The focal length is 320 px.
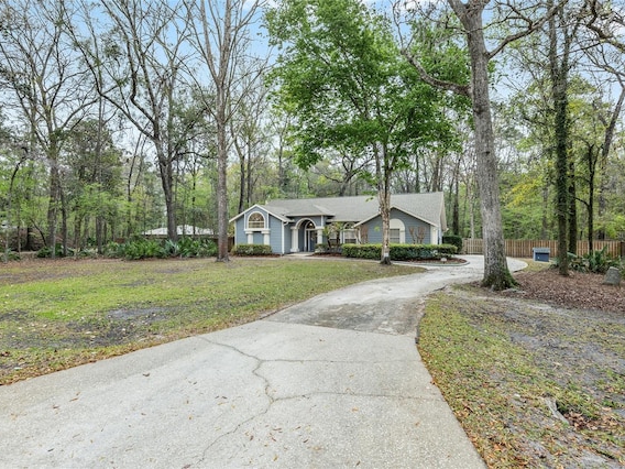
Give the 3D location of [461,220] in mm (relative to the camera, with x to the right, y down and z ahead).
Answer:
(16614, -1533, 36538)

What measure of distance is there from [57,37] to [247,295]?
19062 millimetres

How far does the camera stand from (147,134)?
56.5 feet

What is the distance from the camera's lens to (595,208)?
20.8 meters

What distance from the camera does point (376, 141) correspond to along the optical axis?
1316 cm

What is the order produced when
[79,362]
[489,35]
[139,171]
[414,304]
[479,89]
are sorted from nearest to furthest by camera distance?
[79,362] → [414,304] → [479,89] → [489,35] → [139,171]

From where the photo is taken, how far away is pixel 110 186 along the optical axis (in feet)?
70.5

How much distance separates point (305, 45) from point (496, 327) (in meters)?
12.1

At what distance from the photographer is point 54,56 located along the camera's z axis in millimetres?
16952

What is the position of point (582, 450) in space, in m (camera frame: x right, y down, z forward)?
(1.73, 1.39, 2.12)

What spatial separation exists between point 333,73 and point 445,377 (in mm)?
12216

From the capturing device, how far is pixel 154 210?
3157 centimetres

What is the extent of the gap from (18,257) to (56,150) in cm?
591

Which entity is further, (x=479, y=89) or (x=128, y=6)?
(x=128, y=6)

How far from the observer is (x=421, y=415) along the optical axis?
2.39 metres

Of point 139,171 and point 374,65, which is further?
point 139,171

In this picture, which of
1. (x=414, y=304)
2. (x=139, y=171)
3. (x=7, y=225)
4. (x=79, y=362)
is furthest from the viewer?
(x=139, y=171)

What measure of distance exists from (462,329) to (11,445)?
15.9 ft

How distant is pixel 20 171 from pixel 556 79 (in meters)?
21.6

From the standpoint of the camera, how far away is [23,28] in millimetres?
14517

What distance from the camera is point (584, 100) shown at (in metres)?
11.3

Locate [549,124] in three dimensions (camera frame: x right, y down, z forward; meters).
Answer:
(7.69, -3.56, 10.73)

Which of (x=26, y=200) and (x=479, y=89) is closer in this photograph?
(x=479, y=89)
